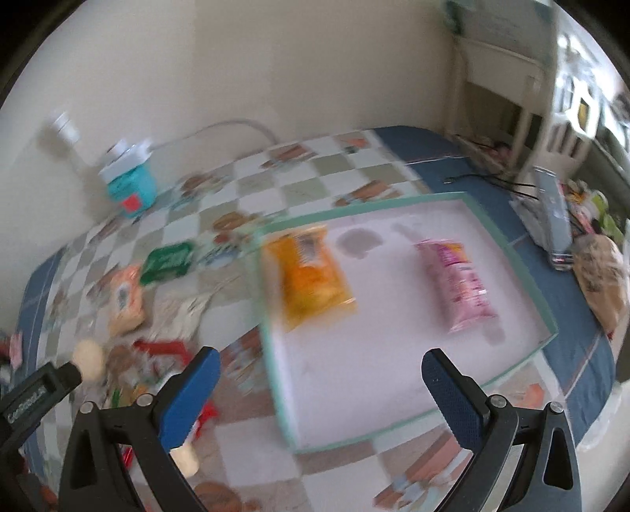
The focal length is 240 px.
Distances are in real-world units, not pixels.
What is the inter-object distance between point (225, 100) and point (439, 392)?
1.663 ft

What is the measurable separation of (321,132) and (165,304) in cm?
45.1

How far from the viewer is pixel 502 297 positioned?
226 mm

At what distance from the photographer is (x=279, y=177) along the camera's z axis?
376 mm

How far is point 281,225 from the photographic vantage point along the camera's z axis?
0.270m

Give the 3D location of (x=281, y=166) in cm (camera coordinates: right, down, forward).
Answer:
(-6.7, -20.0, 39.7)

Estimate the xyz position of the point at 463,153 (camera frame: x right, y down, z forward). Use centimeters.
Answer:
(31.9, -27.6, 41.5)

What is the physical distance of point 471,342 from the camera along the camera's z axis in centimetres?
20.3

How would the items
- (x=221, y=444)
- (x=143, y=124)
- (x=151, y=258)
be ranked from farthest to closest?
(x=143, y=124)
(x=151, y=258)
(x=221, y=444)

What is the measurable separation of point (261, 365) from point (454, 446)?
0.644 feet

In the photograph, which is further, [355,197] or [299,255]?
[355,197]

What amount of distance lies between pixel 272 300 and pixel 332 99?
1.415ft

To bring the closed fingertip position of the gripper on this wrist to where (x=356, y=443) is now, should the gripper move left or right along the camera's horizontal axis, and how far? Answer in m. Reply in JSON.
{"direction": "right", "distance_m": 0.030}

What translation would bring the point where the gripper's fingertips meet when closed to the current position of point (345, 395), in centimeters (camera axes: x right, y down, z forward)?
(2.2, 6.5, 6.1)

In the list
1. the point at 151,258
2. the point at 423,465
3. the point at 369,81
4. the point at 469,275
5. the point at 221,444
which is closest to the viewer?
the point at 423,465

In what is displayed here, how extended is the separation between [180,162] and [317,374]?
472 mm

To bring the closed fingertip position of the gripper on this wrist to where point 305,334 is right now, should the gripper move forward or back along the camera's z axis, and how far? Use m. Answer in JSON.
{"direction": "forward", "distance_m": 0.095}

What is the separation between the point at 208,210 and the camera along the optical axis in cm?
34.5

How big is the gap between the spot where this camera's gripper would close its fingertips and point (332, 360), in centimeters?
8.9

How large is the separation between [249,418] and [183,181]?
0.450 metres

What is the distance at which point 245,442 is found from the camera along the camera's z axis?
171mm

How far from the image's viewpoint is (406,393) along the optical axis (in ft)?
0.611

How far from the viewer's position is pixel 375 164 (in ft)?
1.240

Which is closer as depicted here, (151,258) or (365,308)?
(365,308)

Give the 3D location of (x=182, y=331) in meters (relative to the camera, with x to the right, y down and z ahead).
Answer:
(-0.140, 0.054, 0.215)

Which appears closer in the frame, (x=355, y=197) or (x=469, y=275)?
(x=469, y=275)

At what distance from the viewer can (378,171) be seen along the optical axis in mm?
366
